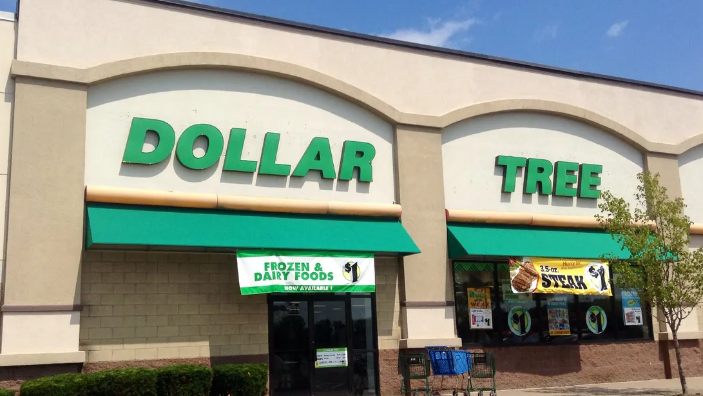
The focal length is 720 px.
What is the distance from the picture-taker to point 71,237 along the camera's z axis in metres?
15.4

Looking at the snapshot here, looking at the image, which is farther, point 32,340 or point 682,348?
point 682,348

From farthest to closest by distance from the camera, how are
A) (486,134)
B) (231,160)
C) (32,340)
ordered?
(486,134)
(231,160)
(32,340)

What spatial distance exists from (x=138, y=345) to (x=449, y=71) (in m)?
11.5

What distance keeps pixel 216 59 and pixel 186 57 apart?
751mm

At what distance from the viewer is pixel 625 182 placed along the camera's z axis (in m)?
23.5

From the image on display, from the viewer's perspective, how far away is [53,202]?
50.5ft

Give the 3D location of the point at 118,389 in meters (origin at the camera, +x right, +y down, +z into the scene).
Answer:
(-4.53, 3.72, 14.08)

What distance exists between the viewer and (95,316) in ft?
51.1

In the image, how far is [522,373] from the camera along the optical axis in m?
20.2

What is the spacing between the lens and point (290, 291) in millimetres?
16928

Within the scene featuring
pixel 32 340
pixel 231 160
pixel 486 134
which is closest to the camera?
pixel 32 340

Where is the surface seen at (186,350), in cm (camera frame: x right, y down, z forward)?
(-373, 344, 1635)

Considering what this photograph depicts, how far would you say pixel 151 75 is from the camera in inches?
676

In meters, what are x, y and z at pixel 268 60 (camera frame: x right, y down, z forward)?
(-2.12, -3.49, 18.39)

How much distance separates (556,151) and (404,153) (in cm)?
562

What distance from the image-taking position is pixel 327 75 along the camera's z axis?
19118mm

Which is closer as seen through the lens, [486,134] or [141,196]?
[141,196]

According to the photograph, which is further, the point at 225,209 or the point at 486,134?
the point at 486,134

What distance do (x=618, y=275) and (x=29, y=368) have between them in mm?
16480

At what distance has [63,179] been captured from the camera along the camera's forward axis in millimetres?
15566

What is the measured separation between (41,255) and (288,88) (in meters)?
7.29

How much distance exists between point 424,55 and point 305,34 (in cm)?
372
